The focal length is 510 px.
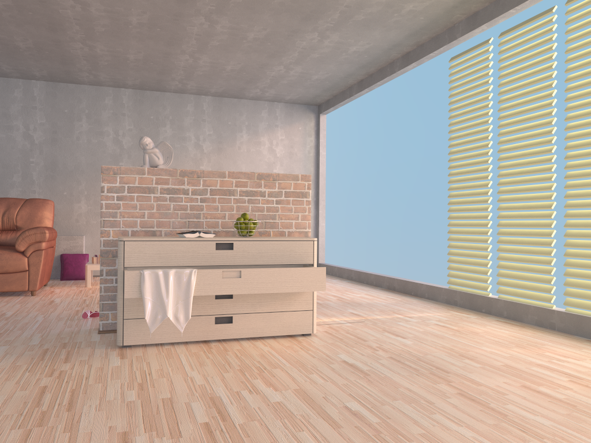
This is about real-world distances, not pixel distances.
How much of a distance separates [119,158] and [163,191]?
3720mm

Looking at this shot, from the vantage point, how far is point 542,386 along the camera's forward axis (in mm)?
2231

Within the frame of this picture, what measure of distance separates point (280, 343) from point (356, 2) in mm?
2745

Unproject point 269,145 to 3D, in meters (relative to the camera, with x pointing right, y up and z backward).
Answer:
(-0.38, 1.09, -7.37)

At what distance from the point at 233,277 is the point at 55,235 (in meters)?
3.32

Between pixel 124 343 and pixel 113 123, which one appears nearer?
pixel 124 343

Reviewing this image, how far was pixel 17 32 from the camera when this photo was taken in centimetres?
479

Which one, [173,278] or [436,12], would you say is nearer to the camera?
[173,278]

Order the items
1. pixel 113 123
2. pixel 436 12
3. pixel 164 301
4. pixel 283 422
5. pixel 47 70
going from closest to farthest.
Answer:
pixel 283 422 → pixel 164 301 → pixel 436 12 → pixel 47 70 → pixel 113 123

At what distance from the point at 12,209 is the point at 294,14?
11.7 feet

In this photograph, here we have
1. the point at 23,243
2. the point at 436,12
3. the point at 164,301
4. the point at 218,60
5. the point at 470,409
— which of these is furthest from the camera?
the point at 218,60

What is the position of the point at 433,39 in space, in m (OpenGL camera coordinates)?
(1.30, 1.71, -4.82)

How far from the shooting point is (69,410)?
6.20 feet

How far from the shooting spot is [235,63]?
565 cm

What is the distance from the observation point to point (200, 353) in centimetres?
275

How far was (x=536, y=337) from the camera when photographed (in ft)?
10.5

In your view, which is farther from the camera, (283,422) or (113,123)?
(113,123)

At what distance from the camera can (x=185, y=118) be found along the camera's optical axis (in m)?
6.98

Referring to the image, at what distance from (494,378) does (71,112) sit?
19.7 feet

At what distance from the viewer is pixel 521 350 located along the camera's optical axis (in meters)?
2.86

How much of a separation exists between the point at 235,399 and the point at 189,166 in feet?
17.5

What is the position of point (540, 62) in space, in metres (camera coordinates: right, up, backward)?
(1.73, 1.13, -3.61)

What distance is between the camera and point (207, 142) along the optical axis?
7.08 meters
